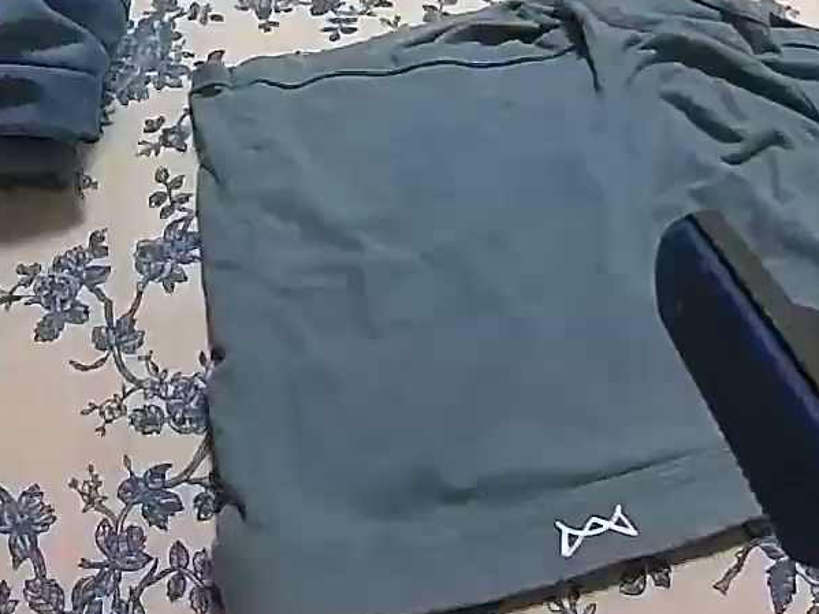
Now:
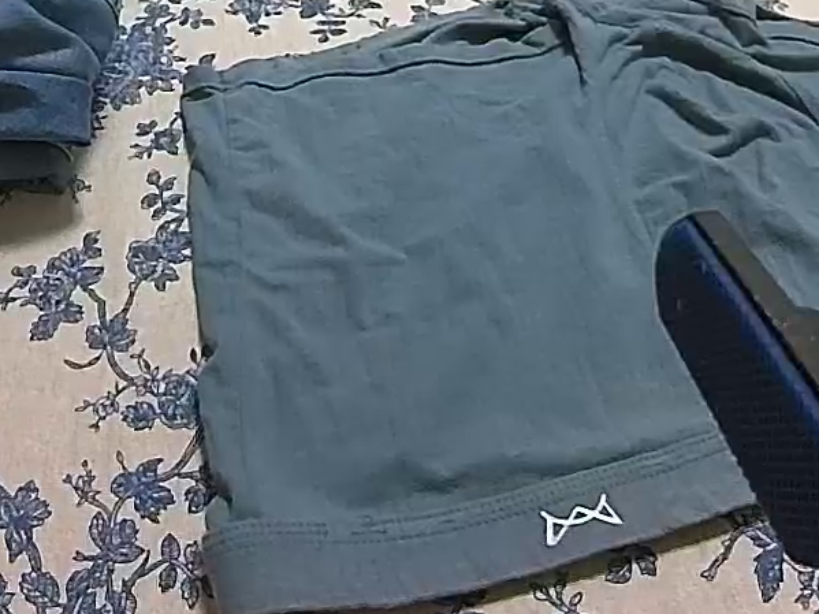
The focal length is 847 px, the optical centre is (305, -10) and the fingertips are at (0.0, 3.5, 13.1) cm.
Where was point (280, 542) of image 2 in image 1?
[292, 551]
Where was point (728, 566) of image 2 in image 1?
[741, 578]
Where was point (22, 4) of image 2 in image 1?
out of view
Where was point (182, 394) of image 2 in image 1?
[191, 398]
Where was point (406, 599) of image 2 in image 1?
[420, 610]
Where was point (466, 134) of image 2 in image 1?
[480, 137]
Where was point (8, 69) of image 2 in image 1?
[16, 63]
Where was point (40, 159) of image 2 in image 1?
[45, 155]
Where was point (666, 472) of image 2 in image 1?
[683, 483]
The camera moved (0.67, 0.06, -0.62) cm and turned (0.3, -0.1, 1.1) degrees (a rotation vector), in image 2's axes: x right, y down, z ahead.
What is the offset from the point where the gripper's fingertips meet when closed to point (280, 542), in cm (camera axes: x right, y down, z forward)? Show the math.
In image 1: (292, 551)
Lens distortion: too large to triangulate
Depth by eye ≈ 19.4 cm
Right of the camera ≈ -0.7 cm
Down from the camera ≈ 15.0 cm
From the fingertips = (right, down, depth) - fingertips = (-0.7, 15.0, 19.4) - (0.0, 3.5, 13.1) = (-0.7, 11.5, 6.3) cm
Between the fingers? no
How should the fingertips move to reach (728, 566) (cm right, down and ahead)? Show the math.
In image 1: (741, 578)
Lens distortion: too large to triangulate
Depth by eye ≈ 18.0 cm
Right of the camera ≈ 12.3 cm
Down from the camera ≈ 16.7 cm
From the fingertips = (right, down, depth) - fingertips = (12.3, 16.7, 18.0) - (0.0, 3.5, 13.1) = (12.3, 13.2, 4.9) cm
Between the fingers? no
